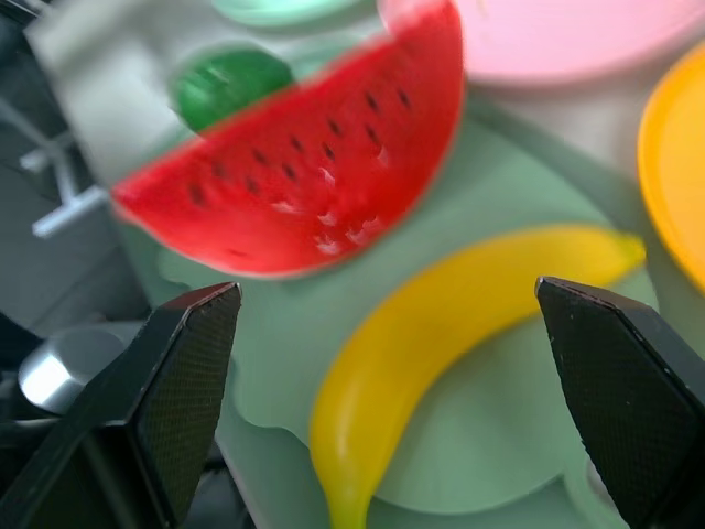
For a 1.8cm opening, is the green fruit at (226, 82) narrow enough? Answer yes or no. no
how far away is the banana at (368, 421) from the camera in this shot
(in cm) roughly 14.1cm
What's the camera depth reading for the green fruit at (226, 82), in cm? roughly 23.2cm
